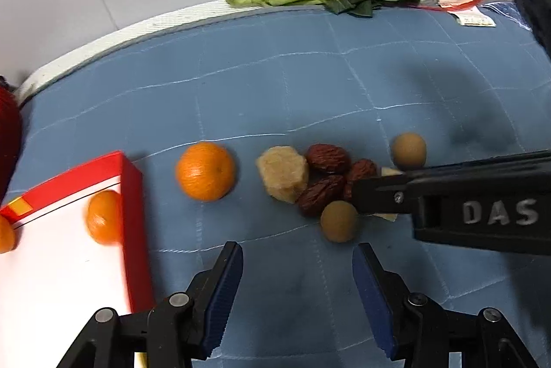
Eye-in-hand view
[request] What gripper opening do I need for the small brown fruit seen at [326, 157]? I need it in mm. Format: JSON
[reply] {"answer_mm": 18}
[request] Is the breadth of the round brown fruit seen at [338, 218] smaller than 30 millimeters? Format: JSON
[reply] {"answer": true}
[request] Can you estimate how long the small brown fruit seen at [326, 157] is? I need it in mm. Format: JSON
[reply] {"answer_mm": 27}
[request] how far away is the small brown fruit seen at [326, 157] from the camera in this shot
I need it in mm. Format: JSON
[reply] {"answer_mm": 158}
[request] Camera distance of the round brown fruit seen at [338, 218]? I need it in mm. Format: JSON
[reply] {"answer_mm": 140}
